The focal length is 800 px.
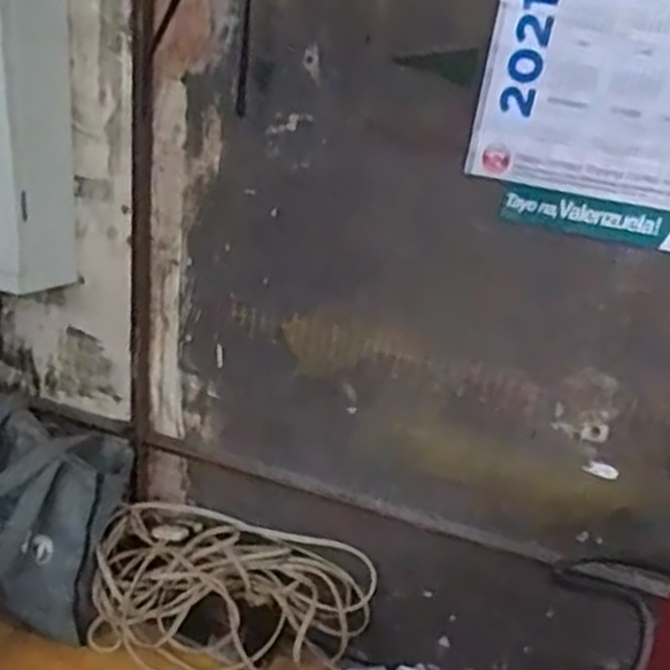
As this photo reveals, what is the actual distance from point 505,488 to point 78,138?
2.089ft

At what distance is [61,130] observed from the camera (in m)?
0.924

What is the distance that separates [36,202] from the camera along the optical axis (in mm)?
909

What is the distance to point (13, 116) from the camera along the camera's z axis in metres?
0.854

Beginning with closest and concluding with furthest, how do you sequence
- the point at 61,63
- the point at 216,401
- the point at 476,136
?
the point at 476,136 < the point at 61,63 < the point at 216,401

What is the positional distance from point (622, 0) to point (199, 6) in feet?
1.301

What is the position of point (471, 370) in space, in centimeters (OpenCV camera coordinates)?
(14.9, 4.5, 89.8)

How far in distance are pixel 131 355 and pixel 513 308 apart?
0.481 metres

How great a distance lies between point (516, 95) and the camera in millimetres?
796

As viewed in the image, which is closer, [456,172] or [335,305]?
[456,172]

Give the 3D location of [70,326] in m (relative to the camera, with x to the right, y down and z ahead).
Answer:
(-0.352, -0.006, 1.056)

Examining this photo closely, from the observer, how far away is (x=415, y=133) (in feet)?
2.753

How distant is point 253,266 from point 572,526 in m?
0.475

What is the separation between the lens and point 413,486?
96.4cm

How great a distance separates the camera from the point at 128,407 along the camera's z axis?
106.1cm

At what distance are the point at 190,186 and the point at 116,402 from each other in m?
0.313

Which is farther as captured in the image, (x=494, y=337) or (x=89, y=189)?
(x=89, y=189)

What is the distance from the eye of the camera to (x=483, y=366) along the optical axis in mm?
893

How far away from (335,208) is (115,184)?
10.44 inches

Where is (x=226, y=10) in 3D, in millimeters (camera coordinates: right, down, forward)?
(-109, -309, 847)

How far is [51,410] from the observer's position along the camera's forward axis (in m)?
1.082

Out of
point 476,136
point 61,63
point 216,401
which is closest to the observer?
point 476,136
